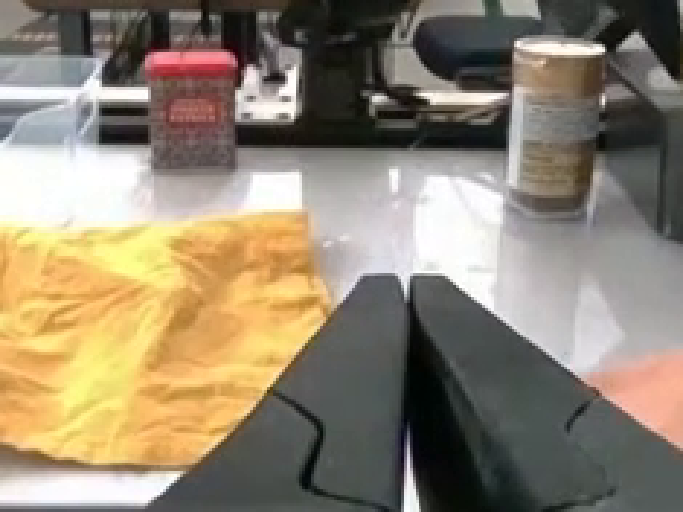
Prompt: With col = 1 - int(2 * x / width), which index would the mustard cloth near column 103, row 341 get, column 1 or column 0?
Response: column 1

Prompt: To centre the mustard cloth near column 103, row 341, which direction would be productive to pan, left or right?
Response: left

